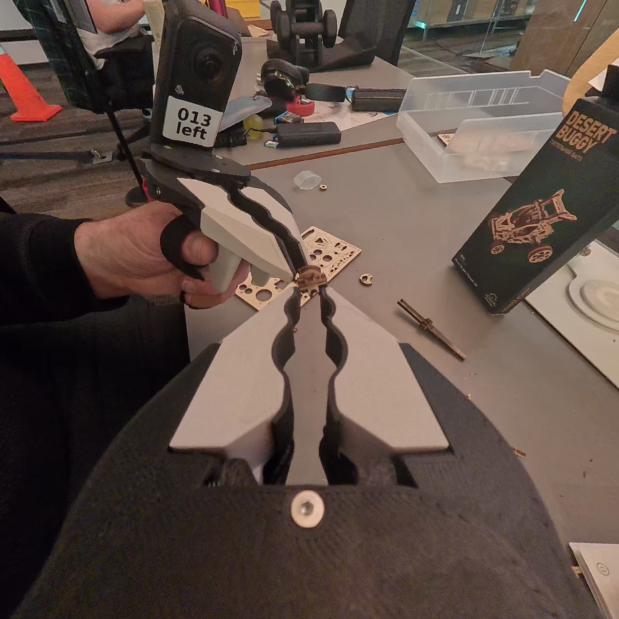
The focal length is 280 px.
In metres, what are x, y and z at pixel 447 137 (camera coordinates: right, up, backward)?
(0.296, 0.367, -0.606)

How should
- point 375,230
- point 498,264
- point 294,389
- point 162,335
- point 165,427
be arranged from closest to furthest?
point 165,427, point 294,389, point 498,264, point 162,335, point 375,230

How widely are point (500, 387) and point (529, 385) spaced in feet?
0.10

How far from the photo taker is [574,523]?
0.20 meters

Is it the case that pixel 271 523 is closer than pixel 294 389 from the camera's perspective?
Yes

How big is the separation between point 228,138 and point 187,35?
462 millimetres

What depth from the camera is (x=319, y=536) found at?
0.148 feet

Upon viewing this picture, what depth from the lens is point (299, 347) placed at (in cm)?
30.2

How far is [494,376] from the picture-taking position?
0.28m

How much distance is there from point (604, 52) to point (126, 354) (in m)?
0.56

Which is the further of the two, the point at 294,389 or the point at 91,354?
the point at 91,354

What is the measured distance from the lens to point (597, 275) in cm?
35.0

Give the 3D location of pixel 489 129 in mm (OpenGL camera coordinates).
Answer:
(273, 273, -430)

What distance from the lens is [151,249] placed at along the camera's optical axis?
208 mm

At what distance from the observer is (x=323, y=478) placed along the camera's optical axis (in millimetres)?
225

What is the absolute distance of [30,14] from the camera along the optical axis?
133.8cm

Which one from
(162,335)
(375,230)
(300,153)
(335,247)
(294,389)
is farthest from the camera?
(300,153)

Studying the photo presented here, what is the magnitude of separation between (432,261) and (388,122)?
471mm

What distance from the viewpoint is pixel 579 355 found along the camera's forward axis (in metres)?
0.29

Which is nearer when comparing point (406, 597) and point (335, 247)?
point (406, 597)

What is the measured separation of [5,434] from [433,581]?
0.30 m

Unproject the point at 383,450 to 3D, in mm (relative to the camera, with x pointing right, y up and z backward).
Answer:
(17, -32, -63)

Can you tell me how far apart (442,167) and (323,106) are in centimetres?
42.0
